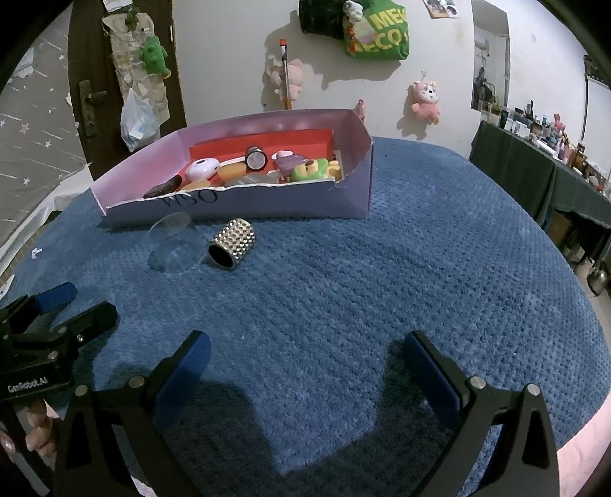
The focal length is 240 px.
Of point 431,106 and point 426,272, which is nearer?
point 426,272

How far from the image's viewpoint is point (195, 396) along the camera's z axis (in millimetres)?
96

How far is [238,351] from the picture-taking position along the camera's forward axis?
0.116 metres

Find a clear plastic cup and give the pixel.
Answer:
(174, 245)

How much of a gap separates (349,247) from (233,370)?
114 mm

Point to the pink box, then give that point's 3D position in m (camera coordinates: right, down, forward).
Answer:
[290, 201], at (-0.012, -0.052, 0.183)

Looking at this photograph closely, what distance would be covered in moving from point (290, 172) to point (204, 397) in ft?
0.757

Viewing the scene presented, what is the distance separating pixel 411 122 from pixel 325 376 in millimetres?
1426

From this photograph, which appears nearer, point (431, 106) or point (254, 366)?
point (254, 366)

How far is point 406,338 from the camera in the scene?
0.344 feet

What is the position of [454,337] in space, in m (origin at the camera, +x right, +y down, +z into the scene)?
(0.085, 0.041, 0.110)

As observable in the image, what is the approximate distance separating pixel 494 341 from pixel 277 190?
18.5 centimetres

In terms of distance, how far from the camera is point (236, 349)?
0.383 ft

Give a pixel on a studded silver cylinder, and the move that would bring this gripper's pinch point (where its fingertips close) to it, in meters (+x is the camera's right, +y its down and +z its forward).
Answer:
(232, 244), offset (-0.050, -0.051, 0.021)

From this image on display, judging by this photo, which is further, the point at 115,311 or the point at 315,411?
the point at 115,311

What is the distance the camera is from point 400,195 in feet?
0.740

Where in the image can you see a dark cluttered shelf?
(542, 161)

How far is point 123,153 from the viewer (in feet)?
2.379

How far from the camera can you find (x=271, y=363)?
11.1 centimetres

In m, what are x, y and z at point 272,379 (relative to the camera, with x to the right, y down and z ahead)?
(-0.017, 0.055, 0.104)

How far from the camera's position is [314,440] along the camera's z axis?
81mm
